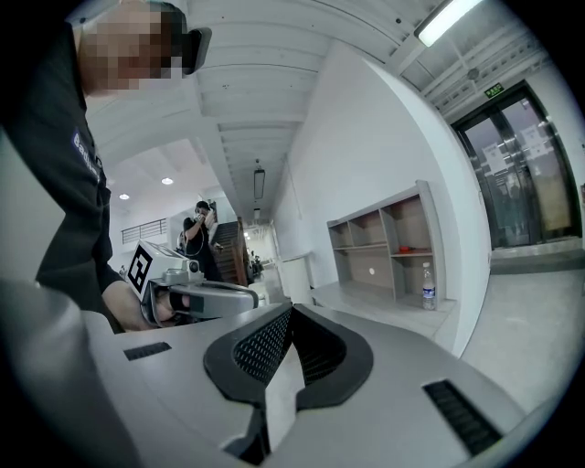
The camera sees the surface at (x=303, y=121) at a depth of 1.53 m.
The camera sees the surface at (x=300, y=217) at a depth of 2.34 m.
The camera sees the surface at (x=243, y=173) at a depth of 2.73 m.
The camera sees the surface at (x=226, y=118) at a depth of 1.28 m.
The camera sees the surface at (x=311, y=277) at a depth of 2.32 m.
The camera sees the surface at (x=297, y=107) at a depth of 1.36 m.
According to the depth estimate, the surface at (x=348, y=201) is 1.14 m from the camera.
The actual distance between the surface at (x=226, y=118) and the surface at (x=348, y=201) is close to 1.69 m.
